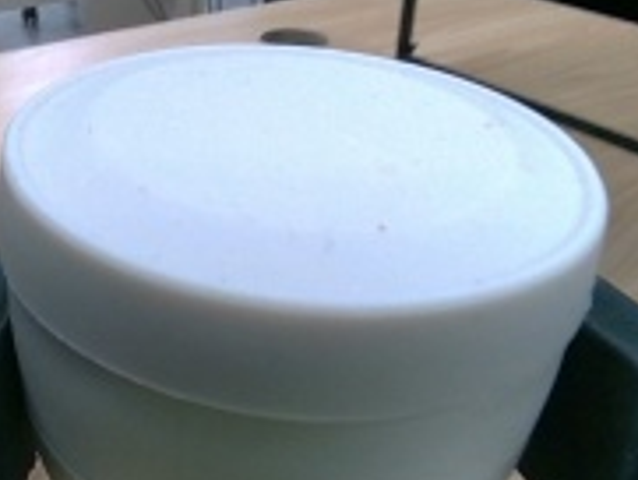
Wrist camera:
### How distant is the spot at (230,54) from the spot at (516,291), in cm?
Around 4.9cm.

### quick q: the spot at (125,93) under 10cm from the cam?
yes

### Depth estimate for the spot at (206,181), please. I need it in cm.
I'd estimate 6.9cm.

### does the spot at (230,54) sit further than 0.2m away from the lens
no

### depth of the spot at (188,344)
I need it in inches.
Approximately 2.3in.

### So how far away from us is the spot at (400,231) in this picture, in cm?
It's roughly 6.7cm from the lens.

